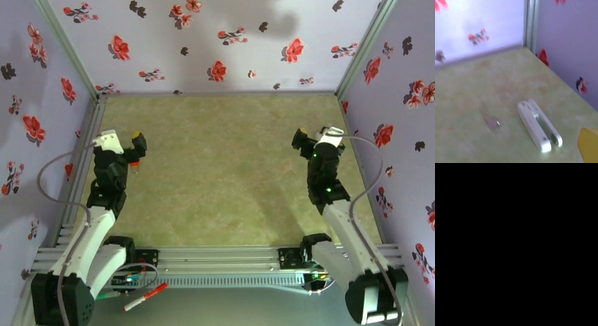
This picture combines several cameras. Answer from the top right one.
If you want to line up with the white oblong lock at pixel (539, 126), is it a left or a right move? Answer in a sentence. To bring the tool in line with the white oblong lock at pixel (539, 126), nudge it right.
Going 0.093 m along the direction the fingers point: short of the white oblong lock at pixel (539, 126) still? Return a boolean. True
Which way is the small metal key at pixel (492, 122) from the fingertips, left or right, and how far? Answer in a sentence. Lining my fingers up with the small metal key at pixel (492, 122) takes a sideways move of 0.008 m left.
